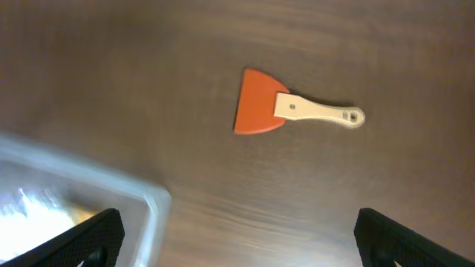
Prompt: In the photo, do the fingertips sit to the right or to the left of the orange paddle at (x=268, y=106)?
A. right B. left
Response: B. left

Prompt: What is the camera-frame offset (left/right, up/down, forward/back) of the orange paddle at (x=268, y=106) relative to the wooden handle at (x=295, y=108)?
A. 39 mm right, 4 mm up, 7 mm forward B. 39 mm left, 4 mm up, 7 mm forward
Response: B. 39 mm left, 4 mm up, 7 mm forward

